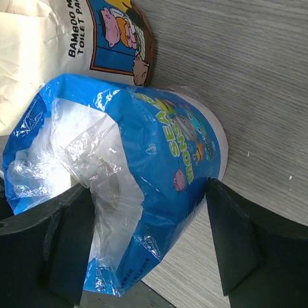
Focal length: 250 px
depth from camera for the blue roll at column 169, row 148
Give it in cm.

10 cm

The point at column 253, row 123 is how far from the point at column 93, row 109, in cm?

13 cm

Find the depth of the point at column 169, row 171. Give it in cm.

10 cm

